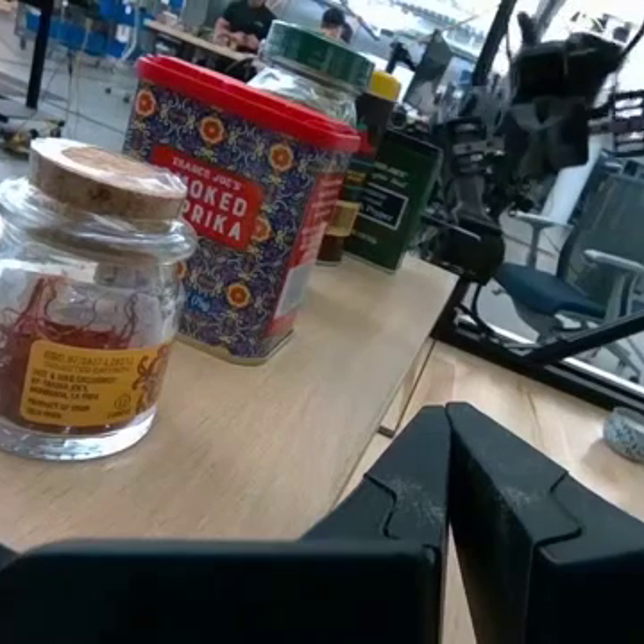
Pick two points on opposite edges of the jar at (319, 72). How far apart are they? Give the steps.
Real size ≈ 4.2 cm
Opposite edges: (263, 50), (362, 90)
Size in pixels = √((362 - 263)² + (90 - 50)²) = 107 px
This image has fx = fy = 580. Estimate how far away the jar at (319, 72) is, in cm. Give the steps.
Depth = focal length × real size / size in pixels = 580 × 4.2 / 107 = 22.8 cm
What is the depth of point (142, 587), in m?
0.04
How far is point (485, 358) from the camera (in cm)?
74.4
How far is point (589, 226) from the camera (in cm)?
318.5
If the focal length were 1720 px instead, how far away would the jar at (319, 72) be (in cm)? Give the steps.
Depth = focal length × real size / size in pixels = 1720 × 4.2 / 107 = 67.5 cm
